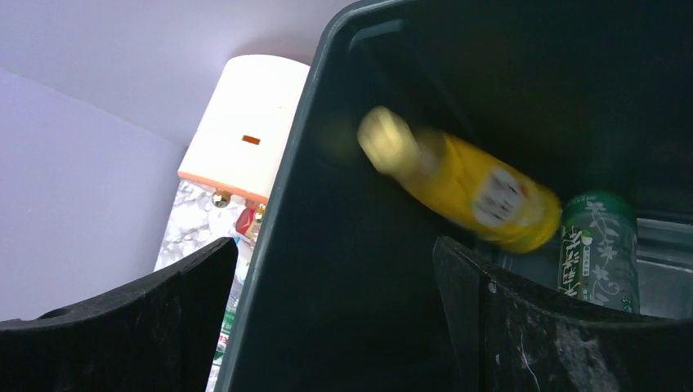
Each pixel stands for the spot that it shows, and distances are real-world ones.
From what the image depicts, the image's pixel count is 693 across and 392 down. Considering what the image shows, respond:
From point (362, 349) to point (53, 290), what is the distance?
77.6 cm

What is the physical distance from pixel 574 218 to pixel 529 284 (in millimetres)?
319

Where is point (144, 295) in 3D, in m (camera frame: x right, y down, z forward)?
(-0.050, 0.023, 0.085)

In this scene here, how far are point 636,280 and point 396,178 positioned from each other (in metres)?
0.235

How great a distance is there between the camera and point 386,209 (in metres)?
0.277

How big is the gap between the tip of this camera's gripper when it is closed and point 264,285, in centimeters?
6.7

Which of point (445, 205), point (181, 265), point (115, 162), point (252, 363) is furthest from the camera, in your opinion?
point (115, 162)

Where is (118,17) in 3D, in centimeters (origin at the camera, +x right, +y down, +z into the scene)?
(-28.6, -22.5, 43.5)

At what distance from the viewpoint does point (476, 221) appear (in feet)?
1.013

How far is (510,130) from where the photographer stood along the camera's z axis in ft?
0.967

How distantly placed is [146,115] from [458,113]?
72.9 centimetres

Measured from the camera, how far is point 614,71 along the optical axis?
202 millimetres

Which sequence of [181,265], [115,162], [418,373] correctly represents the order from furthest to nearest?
[115,162], [418,373], [181,265]

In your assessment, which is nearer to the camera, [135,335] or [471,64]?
[135,335]

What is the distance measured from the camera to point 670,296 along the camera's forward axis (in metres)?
0.349

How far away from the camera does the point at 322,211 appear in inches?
8.78

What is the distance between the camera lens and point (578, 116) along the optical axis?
9.96 inches

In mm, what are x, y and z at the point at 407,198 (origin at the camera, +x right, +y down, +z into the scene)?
(49, 0, 299)

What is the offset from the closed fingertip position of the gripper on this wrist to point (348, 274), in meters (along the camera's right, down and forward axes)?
(0.006, 0.035, 0.099)

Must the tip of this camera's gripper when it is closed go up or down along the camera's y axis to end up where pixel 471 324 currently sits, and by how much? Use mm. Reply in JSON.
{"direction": "down", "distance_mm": 19}

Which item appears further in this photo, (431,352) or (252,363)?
(431,352)

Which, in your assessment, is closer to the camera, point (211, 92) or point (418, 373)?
point (418, 373)

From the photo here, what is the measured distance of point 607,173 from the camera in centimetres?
32.0

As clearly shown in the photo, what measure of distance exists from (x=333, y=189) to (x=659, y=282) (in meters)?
0.361

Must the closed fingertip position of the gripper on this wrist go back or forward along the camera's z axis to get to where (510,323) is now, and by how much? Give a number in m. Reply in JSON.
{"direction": "back", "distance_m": 0.068}

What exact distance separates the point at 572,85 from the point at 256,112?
0.310 meters

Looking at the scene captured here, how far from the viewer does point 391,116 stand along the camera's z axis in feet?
0.796
